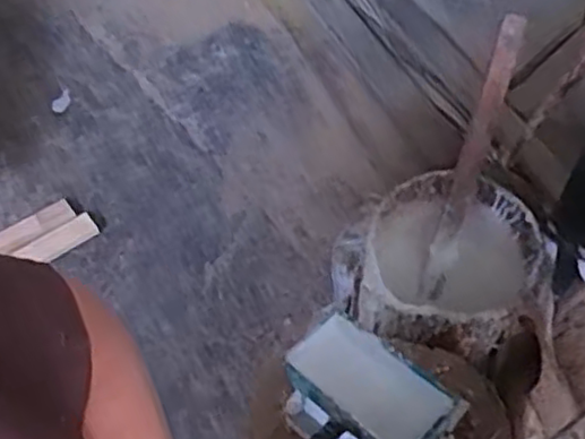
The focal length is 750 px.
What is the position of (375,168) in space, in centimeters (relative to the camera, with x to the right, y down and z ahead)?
(20.8, -12.9, 190.6)

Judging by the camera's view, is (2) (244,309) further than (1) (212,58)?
No

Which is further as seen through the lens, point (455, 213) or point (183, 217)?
point (183, 217)

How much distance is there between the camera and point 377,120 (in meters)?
2.048

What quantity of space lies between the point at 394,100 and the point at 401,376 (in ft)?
4.256

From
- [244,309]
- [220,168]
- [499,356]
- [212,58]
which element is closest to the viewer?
[499,356]

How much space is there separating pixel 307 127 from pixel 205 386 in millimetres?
817

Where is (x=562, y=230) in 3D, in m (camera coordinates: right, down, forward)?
(0.484, 0.020, 1.369)

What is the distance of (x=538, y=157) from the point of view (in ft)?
6.022

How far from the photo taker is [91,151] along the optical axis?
1.951m

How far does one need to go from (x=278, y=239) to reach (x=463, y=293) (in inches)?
20.95

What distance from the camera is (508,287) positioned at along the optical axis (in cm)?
136.9

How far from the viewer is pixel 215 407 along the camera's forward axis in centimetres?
147.6

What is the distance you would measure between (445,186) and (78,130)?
108.6cm

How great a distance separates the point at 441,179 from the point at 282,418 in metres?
0.534

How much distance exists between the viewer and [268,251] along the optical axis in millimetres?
1755

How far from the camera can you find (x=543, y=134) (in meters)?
1.790

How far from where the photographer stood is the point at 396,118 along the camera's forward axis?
202.1 cm

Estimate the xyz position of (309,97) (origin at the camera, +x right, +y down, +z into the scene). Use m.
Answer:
(0.047, -0.339, 2.107)

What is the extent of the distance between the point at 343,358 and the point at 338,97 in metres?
1.304

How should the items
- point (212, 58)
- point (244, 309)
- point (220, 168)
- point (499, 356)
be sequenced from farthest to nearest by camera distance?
point (212, 58) → point (220, 168) → point (244, 309) → point (499, 356)

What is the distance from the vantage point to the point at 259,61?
2198 mm

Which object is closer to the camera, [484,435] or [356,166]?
[484,435]
